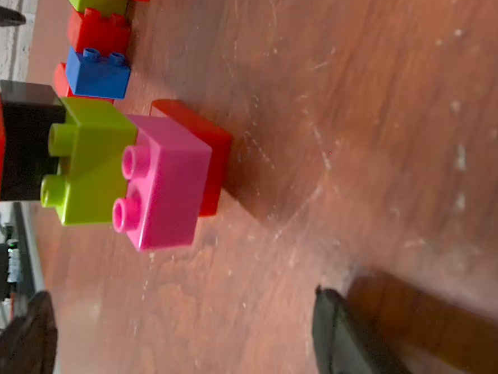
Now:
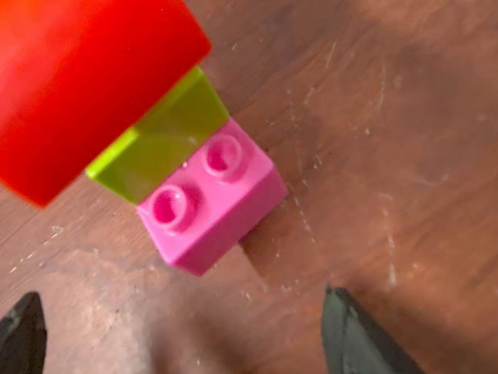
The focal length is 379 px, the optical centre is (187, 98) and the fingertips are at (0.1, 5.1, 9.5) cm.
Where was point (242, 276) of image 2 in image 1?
[245, 224]
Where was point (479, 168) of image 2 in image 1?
[352, 22]
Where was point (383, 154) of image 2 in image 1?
[290, 62]
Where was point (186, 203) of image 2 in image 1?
[127, 207]
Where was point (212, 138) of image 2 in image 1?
[124, 152]
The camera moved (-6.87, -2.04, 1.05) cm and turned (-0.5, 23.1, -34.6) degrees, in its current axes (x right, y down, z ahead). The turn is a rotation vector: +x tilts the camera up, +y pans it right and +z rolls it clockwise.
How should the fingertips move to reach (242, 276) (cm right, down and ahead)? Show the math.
Match in image 1: (245, 224)
Lens distortion: small
Corrected for the turn = (245, 224) rotated by (0.5, -23.1, 34.6) degrees = (12, 192)
Disparity in x = 12 - 242 = -230 px
Pixels from centre = 12 - 187 = -175 px
Depth = (focal length · move right - pixels from centre · move ahead) / disparity = (379 · (-6.87) - (-175) · 1.05) / (-230) = (-2603.73 - (-183.75)) / (-230) = -2419.98 / (-230) = 10.5 cm
Right of the camera ≈ 1.5 cm
Down from the camera ≈ 4.6 cm
From the fingertips = (right, down, depth) - fingertips = (1.5, 4.6, 10.5) - (0.1, 5.1, 9.5) = (1.4, -0.5, 1.0) cm
Would closing now pinch that exact spot? maybe
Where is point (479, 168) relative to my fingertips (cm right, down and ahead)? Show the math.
Match in image 1: (352, 22)
Lens distortion: small
Corrected for the turn = (352, 22) rotated by (0.5, -23.1, 34.6) degrees = (211, 81)
Disparity in x = 211 - 479 = -268 px
Pixels from centre = 211 - 187 = 24 px
Depth = (focal length · move right - pixels from centre · move ahead) / disparity = (379 · (-6.87) - 24 · 1.05) / (-268) = (-2603.73 - 25.2) / (-268) = -2628.93 / (-268) = 9.8 cm
Right of the camera = (x - centre x) · depth / focal length = (479 - 187) · 9.8 / 379 = 7.6 cm
Down from the camera = (y - centre y) · depth / focal length = (168 - 98) · 9.8 / 379 = 1.8 cm
From the fingertips = (right, down, depth) - fingertips = (7.6, 1.8, 9.8) - (0.1, 5.1, 9.5) = (7.5, -3.3, 0.3) cm
Would closing now pinch that exact spot? no
